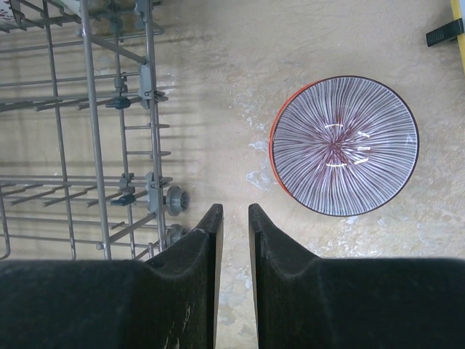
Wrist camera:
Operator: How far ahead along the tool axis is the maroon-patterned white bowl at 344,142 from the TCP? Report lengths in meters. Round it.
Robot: 0.11 meters
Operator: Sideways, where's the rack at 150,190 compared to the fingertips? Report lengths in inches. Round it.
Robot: Left 3 inches
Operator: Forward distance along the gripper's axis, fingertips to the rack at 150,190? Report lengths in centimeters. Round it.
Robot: 8 centimeters
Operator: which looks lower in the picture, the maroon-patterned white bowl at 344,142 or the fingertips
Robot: The fingertips
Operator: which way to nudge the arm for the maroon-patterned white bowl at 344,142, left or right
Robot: Right
